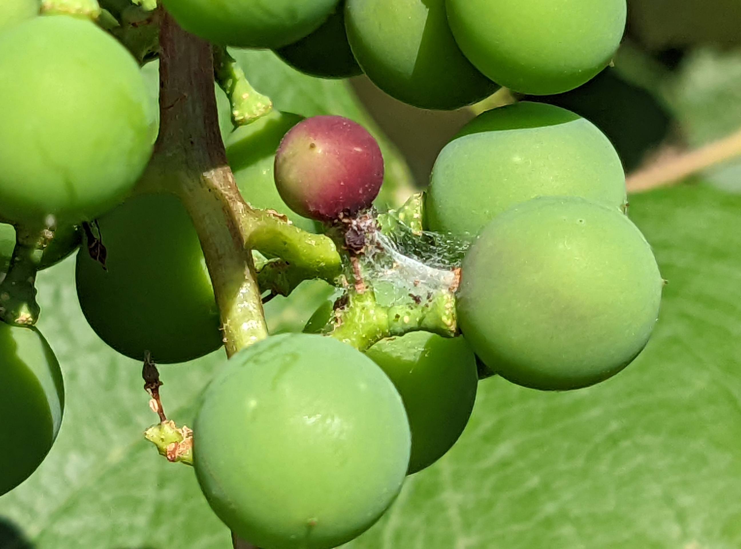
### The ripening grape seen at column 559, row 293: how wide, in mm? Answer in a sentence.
The real-world width of the ripening grape seen at column 559, row 293 is close to 14 millimetres.

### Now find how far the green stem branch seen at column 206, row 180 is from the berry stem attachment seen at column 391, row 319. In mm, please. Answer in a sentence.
The green stem branch seen at column 206, row 180 lies at a distance from the berry stem attachment seen at column 391, row 319 of about 17 millimetres.

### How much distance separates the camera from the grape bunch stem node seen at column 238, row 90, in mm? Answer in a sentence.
Seen from the camera, the grape bunch stem node seen at column 238, row 90 lies at a depth of 118 millimetres.

